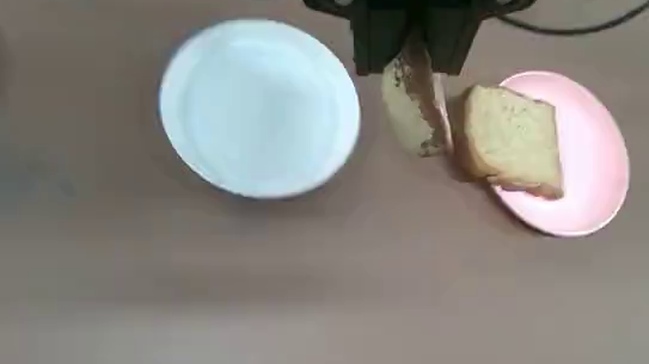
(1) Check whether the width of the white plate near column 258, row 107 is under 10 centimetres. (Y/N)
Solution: N
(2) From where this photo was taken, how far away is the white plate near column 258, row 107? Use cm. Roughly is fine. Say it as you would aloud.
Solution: forty-five centimetres
